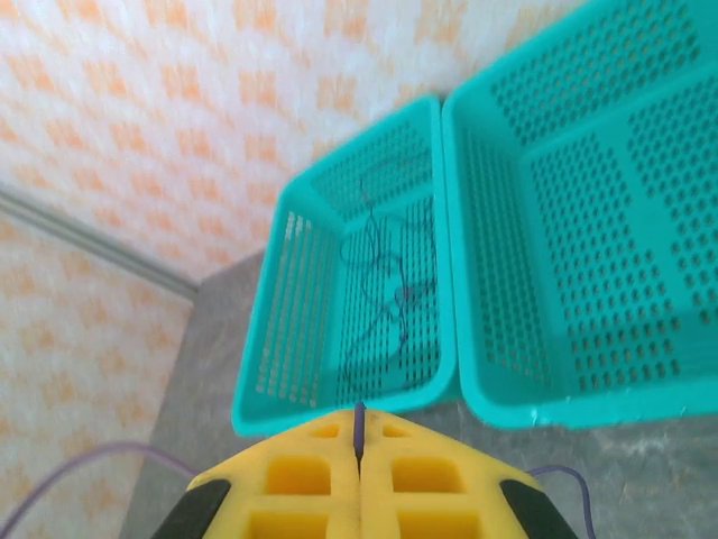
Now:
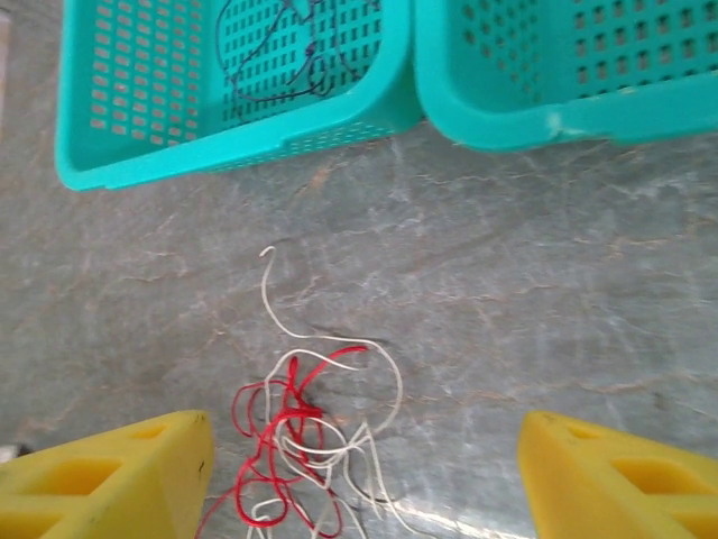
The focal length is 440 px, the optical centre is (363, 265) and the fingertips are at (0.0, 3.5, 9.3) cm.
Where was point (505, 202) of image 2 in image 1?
[540, 454]
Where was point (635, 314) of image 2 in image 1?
out of view
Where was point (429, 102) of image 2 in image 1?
[467, 396]
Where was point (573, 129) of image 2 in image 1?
[545, 419]
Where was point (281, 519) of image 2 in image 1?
out of view
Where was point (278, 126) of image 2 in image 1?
[382, 404]
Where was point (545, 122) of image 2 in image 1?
[530, 414]
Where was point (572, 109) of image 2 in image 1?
[543, 408]
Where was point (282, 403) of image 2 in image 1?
out of view
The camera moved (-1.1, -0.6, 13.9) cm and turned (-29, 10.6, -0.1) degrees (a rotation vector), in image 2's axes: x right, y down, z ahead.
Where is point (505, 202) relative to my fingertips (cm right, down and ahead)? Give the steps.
Match in image 1: (540, 454)
Lens distortion: small
Corrected for the turn = (540, 454) rotated by (29, -10.6, 0.1) degrees = (440, 217)
Disparity in x = 440 - 505 = -65 px
Pixels from centre = 440 - 363 = 77 px
Depth = (focal length * move right - pixels from centre * move ahead) / disparity = (440 * (-1.1) - 77 * 13.9) / (-65) = (-484 - 1070.3) / (-65) = -1554.3 / (-65) = 23.9 cm
Right of the camera = (x - centre x) * depth / focal length = (505 - 363) * 23.9 / 440 = 7.7 cm
Down from the camera = (y - centre y) * depth / focal length = (202 - 265) * 23.9 / 440 = -3.4 cm
From the fingertips = (right, down, depth) - fingertips = (7.7, -3.4, 23.9) - (0.0, 3.5, 9.3) = (7.7, -6.9, 14.6) cm
Between the fingers? no
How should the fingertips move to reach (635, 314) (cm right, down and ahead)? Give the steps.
Match in image 1: out of view, so can't triangulate
Depth ≈ 21.1 cm
Right of the camera ≈ 13.2 cm
Down from the camera ≈ 2.4 cm
From the fingertips = (right, down, depth) - fingertips = (13.2, 2.4, 21.1) - (0.0, 3.5, 9.3) = (13.2, -1.1, 11.8) cm
Between the fingers? no
